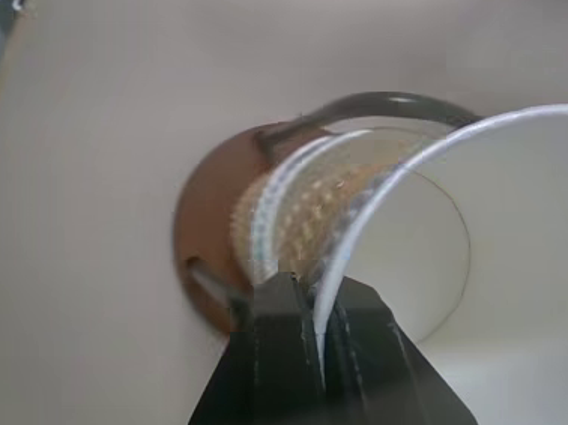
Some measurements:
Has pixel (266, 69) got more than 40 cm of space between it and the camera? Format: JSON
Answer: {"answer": false}
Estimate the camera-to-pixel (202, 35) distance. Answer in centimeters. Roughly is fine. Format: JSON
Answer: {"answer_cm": 27}
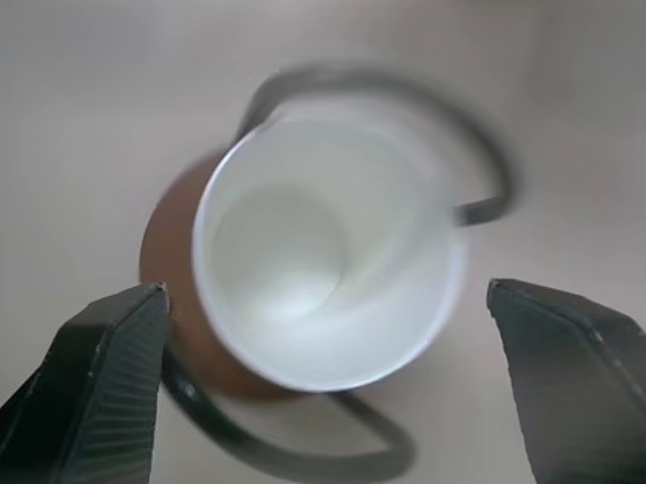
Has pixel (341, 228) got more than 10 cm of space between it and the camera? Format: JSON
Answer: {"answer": true}
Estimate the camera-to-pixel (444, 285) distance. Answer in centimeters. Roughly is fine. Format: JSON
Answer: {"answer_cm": 17}
